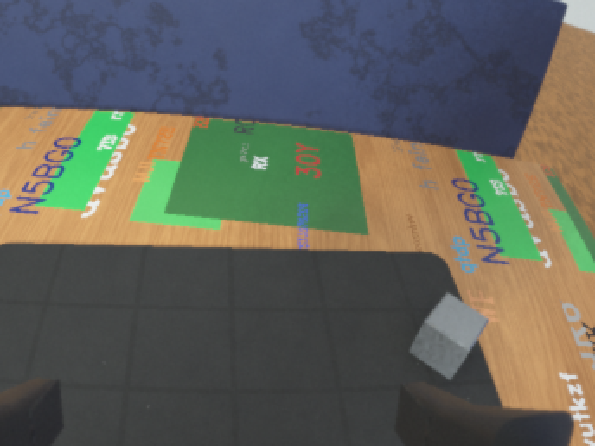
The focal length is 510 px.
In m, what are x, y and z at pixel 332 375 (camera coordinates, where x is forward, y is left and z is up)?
(0.247, -0.019, -0.076)

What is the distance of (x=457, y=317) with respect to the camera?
25.2cm

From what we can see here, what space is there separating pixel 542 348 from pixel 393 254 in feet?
0.370

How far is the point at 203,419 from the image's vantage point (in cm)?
21.8

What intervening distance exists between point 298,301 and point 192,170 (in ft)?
0.471

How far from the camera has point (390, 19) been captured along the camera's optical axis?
18.40 inches

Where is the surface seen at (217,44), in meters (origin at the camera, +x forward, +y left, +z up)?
(0.483, 0.077, 0.179)

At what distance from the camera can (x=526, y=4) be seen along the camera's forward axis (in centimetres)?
44.9

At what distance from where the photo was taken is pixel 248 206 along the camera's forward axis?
346 mm

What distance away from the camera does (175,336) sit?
251 millimetres

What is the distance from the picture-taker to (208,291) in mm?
279

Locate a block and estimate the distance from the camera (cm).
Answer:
(448, 336), 24.2 cm

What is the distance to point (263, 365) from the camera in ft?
0.808
